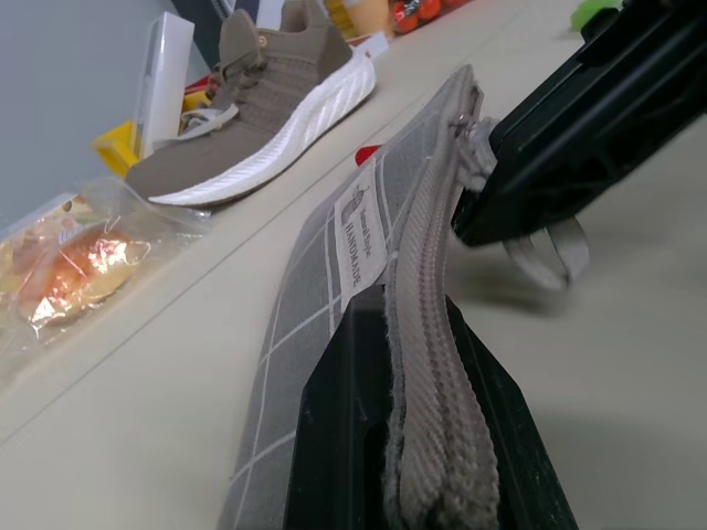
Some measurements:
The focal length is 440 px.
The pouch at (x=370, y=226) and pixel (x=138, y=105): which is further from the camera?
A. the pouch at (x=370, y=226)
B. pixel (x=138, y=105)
B
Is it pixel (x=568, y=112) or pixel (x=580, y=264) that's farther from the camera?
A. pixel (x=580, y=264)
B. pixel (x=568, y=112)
A
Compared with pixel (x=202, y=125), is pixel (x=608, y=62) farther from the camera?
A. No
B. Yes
A
